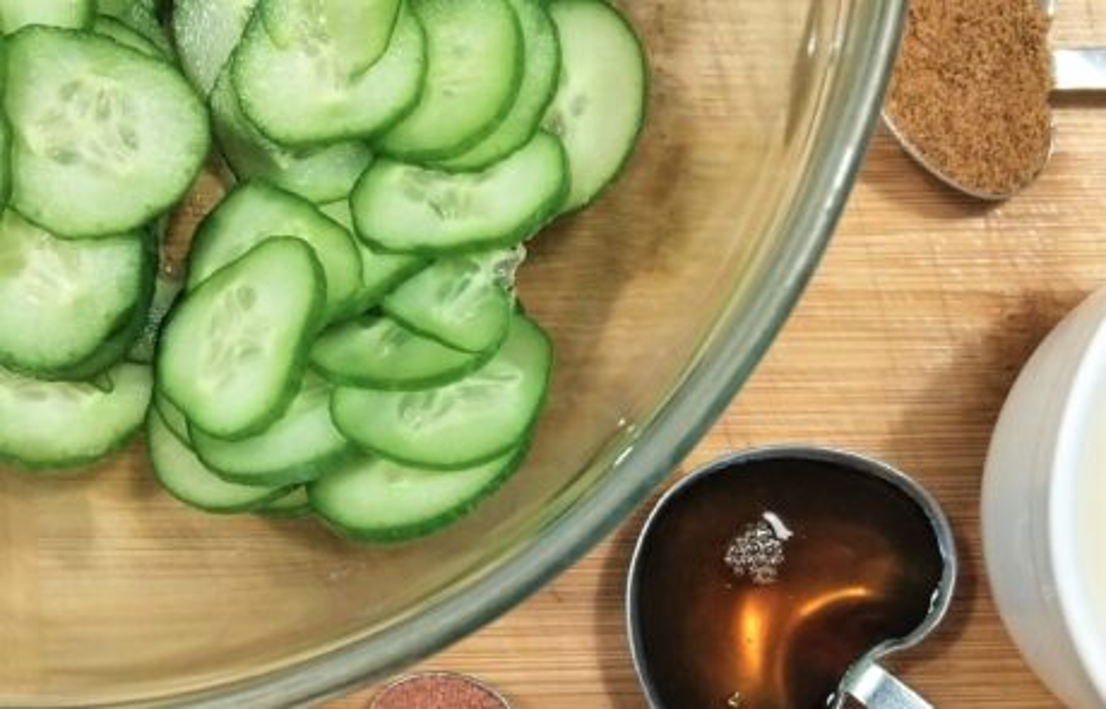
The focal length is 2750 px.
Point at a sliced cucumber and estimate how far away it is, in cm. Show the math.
Position in the image: (455, 409)
Edge pixels: (354, 441), (546, 378)
Size in the image = sqrt((546 - 354)^2 + (441 - 378)^2) = 202 px
True size ≈ 3.9 cm
Distance = focal length * true size / size in the image = 2750 * 3.9 / 202 = 53.1 cm
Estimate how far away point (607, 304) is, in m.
0.550
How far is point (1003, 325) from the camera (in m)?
0.613
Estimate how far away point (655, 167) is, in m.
0.552
